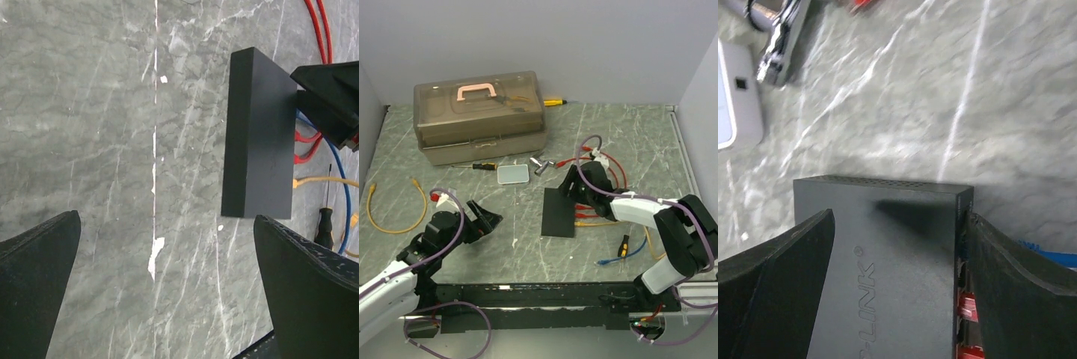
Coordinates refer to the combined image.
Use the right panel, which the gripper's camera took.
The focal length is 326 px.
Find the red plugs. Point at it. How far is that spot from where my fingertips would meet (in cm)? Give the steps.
Where the fingertips would meet: at (897, 218), depth ≈ 14.9 cm
Red plugs: at (967, 307), depth ≈ 15.5 cm
Ahead = object depth - fingertip depth = 15.5 - 14.9 = 0.6 cm
Right of the fingertips ≈ 3.3 cm
Down from the fingertips ≈ 4.3 cm
Distance = √(ahead² + right² + down²) = √(0.6² + 3.3² + 4.3²) = 5.5 cm
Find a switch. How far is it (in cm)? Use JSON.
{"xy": [886, 261], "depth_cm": 15.9}
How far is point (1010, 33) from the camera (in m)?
0.148
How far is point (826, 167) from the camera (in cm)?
20.8
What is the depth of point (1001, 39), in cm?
15.0
